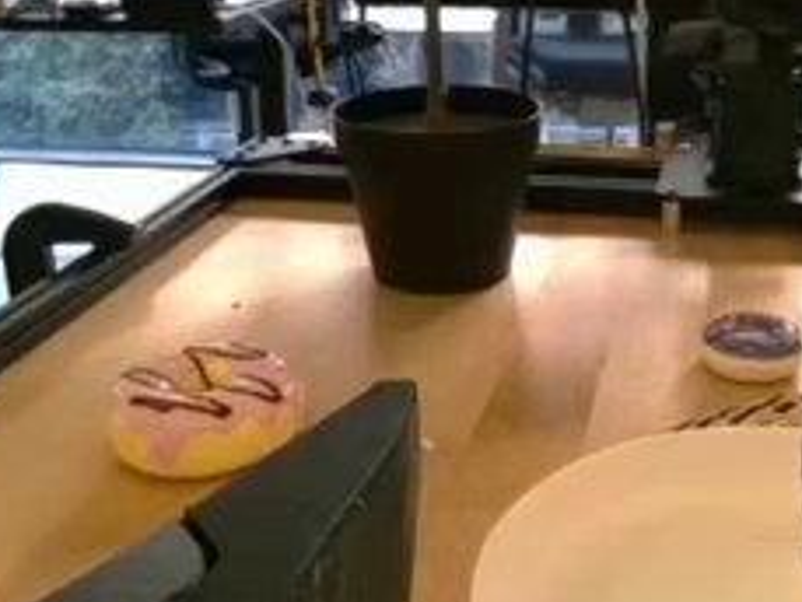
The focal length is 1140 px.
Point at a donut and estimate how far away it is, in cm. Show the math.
Location: (211, 400)
Endpoints: (113, 411), (302, 411)
Size in the image = 302 - 113 = 189 px
Actual size: about 7.2 cm
Depth = focal length * actual size / size in the image = 1140 * 7.2 / 189 = 43.4 cm
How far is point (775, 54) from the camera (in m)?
0.61
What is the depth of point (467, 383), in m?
0.51
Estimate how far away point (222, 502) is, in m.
0.08
